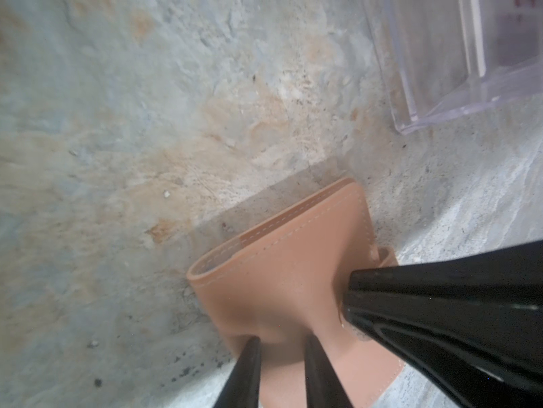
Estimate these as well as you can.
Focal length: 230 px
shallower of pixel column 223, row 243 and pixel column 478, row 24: pixel column 223, row 243
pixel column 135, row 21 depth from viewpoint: 6.6 cm
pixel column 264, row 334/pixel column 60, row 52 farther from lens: pixel column 264, row 334
